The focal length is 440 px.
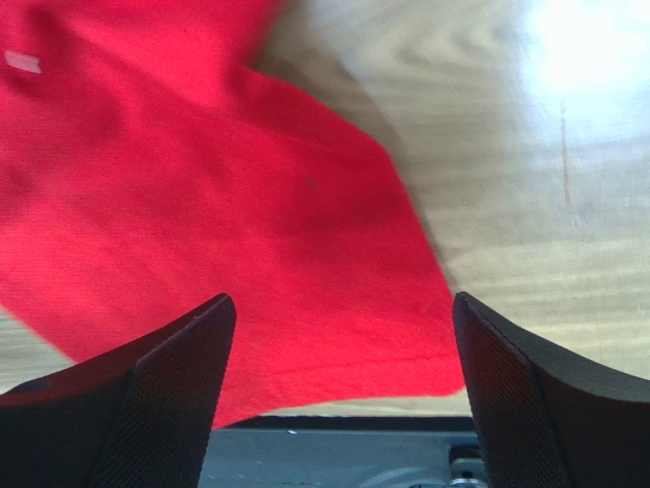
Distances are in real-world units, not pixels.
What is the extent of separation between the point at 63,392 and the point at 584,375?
88 millimetres

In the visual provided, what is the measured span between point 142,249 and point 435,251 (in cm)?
12.4

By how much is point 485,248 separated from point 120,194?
14.3 centimetres

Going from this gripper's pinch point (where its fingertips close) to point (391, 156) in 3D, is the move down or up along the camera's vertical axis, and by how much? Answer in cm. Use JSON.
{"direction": "up", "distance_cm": 5.1}

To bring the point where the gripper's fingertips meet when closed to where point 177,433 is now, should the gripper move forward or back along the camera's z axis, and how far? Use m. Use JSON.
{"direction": "back", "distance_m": 0.044}

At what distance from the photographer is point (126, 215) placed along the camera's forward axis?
7.31 inches

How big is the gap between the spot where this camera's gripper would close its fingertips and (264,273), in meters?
0.055

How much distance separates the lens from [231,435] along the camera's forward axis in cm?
29.6

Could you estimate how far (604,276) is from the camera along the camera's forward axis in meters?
0.160

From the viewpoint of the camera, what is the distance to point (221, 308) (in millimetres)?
138

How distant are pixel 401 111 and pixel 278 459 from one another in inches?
10.06

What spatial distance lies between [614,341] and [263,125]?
16.8cm

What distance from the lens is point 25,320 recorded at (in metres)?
0.243

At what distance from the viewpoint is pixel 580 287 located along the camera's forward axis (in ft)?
0.542

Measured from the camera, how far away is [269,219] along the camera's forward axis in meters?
0.174

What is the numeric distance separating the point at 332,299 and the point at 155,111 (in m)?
0.101

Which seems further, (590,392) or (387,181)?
(387,181)

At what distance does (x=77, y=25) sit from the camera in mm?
140

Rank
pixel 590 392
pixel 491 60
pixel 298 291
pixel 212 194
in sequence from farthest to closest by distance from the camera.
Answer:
pixel 298 291 → pixel 212 194 → pixel 491 60 → pixel 590 392

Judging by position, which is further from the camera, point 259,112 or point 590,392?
point 259,112

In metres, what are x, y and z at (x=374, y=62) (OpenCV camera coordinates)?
(0.015, -0.054, 0.130)

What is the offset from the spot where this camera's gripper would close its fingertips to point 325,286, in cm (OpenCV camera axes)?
(-0.6, -0.3, 4.2)

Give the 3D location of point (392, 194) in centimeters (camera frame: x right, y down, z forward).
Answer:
(2.4, -1.8, 15.5)

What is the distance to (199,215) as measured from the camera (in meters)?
0.178

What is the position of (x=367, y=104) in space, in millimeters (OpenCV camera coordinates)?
(13, -44, 138)

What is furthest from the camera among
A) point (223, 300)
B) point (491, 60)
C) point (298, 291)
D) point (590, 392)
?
point (298, 291)

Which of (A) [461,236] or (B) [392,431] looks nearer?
(A) [461,236]
